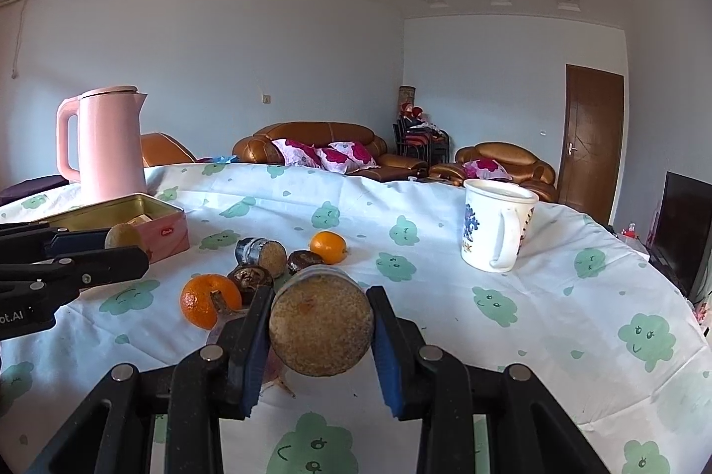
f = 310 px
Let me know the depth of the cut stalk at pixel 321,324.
Approximately 9.6 cm.
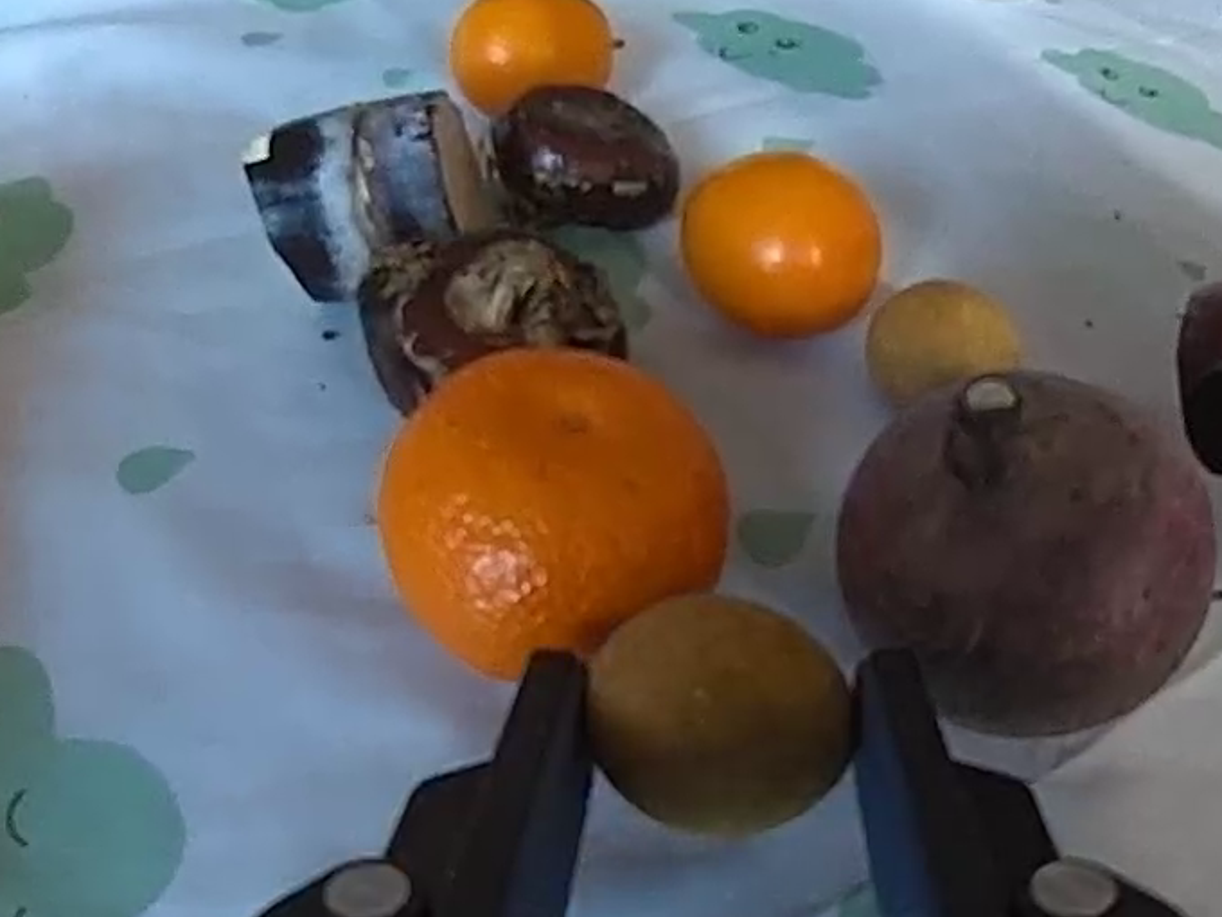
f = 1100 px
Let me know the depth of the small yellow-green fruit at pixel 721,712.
Approximately 10.5 cm.
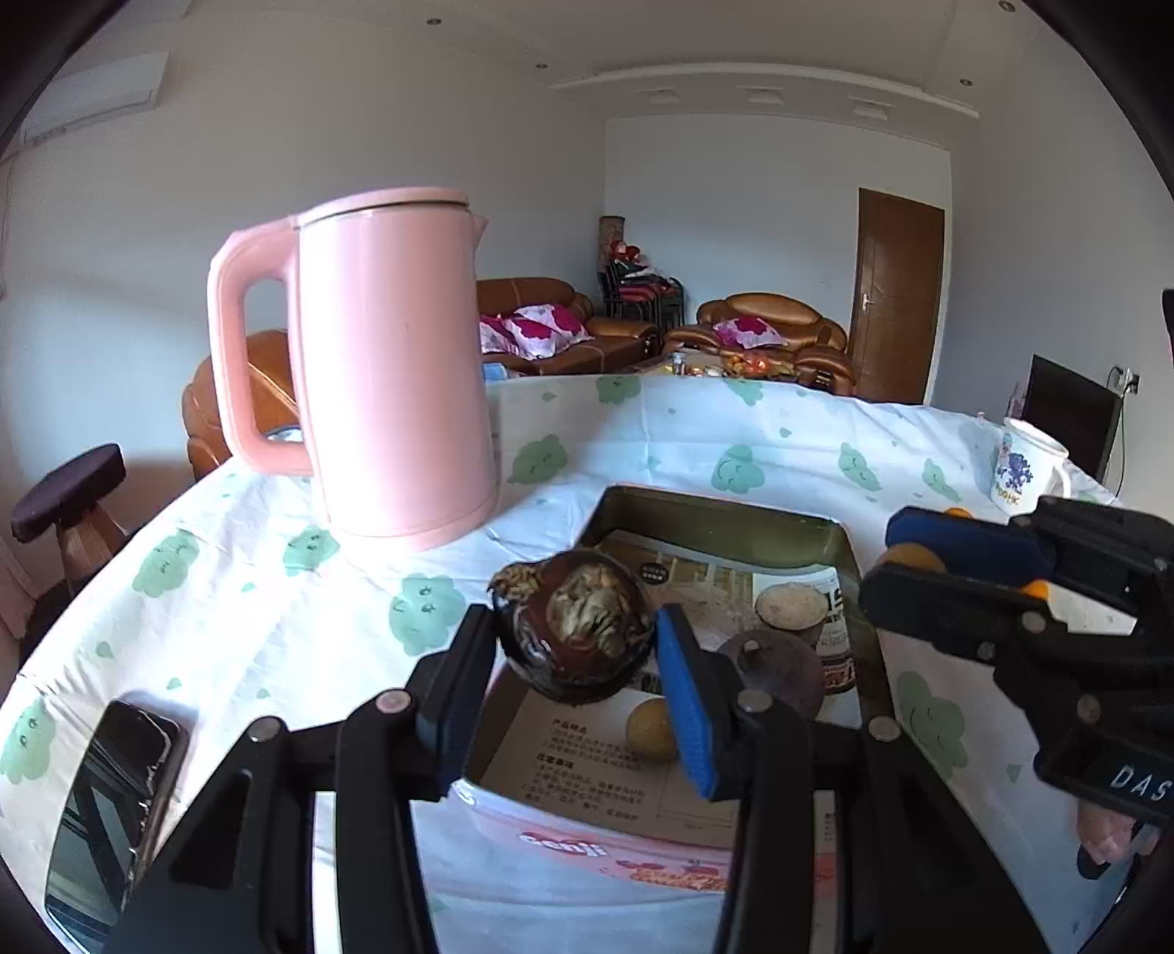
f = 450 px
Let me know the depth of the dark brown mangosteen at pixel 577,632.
Approximately 10.5 cm.
